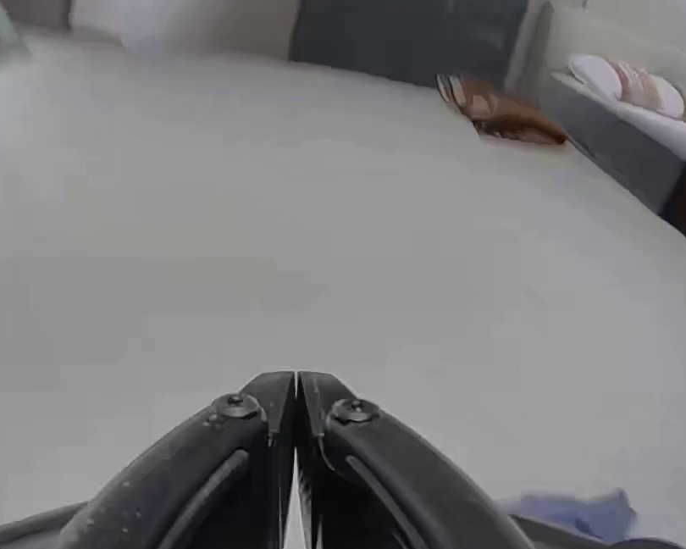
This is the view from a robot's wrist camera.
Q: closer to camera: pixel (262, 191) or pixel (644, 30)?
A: Pixel (262, 191)
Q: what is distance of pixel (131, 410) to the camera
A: 12 inches
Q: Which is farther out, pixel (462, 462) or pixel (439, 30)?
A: Pixel (439, 30)
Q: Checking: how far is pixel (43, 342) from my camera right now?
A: 13 inches
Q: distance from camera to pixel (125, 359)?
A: 13 inches
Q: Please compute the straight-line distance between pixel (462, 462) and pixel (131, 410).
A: 9 inches
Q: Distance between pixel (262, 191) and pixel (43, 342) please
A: 14 inches
